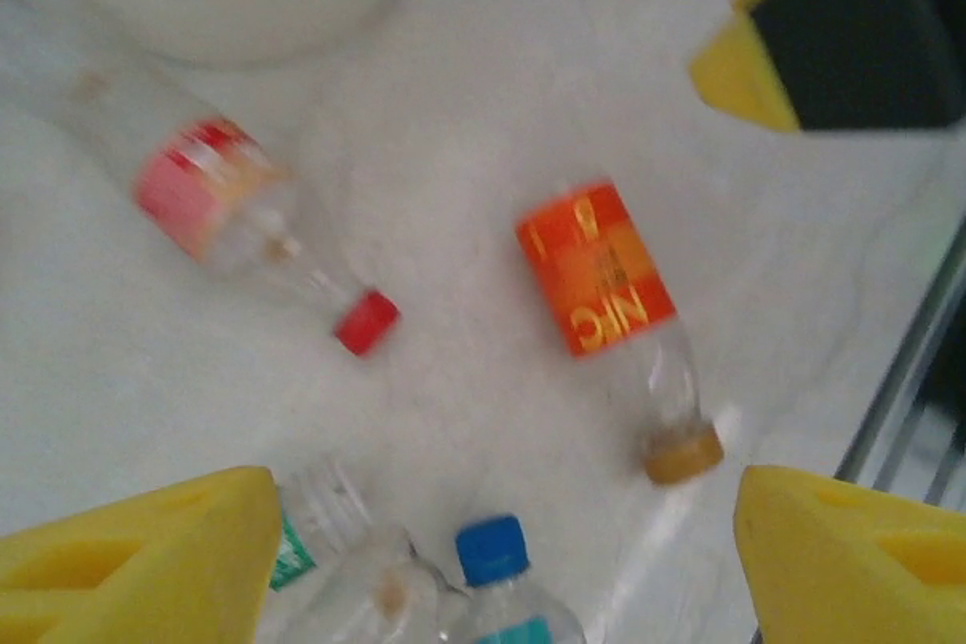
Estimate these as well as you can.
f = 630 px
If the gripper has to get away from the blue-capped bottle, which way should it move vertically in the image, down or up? up
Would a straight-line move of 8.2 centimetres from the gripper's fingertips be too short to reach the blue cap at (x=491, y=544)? Yes.
